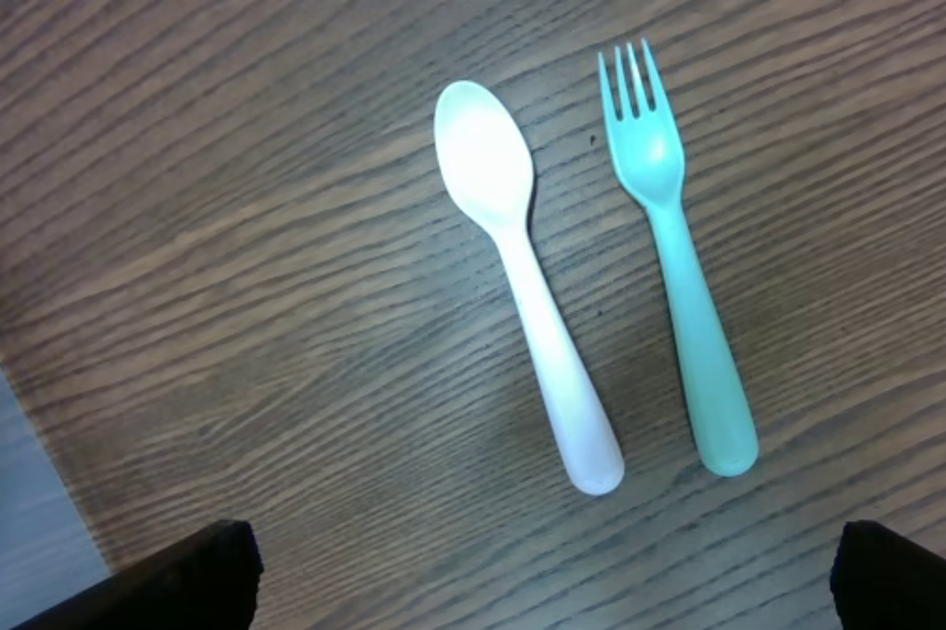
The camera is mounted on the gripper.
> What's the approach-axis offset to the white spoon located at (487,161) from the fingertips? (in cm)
15.3 cm.
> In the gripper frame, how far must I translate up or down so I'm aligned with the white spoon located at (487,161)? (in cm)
Up by 3.7 cm.
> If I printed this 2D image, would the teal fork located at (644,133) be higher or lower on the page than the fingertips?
Higher.
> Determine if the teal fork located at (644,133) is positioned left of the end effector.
No.
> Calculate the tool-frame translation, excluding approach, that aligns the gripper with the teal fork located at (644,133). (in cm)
Right by 3.7 cm; up by 4.6 cm.
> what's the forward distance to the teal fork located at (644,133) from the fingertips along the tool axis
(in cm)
15.5 cm.
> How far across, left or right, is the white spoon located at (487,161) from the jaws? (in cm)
Left by 1.9 cm.
